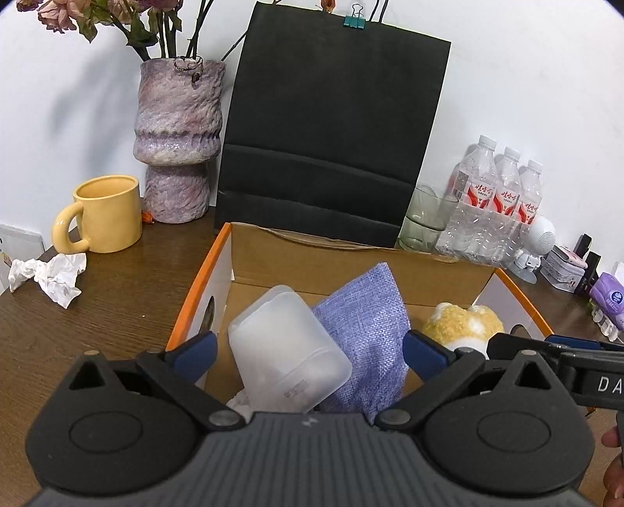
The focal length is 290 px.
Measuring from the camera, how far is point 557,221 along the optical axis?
489 mm

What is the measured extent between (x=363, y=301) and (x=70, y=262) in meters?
0.315

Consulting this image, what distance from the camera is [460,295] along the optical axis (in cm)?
33.6

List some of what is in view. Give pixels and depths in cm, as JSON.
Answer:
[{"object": "cardboard box", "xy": [351, 254], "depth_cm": 29.9}, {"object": "purple woven pouch", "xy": [369, 332], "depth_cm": 19.0}, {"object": "frosted plastic case", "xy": [287, 351], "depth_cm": 18.1}, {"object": "black paper bag", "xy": [332, 117], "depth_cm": 32.3}, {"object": "yellow mug", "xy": [105, 215], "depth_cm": 28.4}, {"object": "purple vase", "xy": [178, 137], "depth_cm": 32.6}]

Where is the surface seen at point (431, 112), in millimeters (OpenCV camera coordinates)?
(150, -183, 302)

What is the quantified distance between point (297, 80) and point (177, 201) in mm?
235

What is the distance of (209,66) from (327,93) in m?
0.158

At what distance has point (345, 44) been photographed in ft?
0.913

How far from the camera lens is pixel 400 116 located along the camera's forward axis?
1.022 ft

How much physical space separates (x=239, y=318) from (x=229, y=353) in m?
0.042

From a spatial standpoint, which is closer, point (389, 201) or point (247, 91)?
point (247, 91)

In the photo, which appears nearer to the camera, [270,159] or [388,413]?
[388,413]

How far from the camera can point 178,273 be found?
0.309 metres

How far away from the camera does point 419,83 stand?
11.31 inches

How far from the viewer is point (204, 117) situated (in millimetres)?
334

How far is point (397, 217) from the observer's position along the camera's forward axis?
0.379 metres

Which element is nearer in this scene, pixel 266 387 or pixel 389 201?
pixel 266 387

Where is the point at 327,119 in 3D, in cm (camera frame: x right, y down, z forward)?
(2.2, -17.3, 32.4)
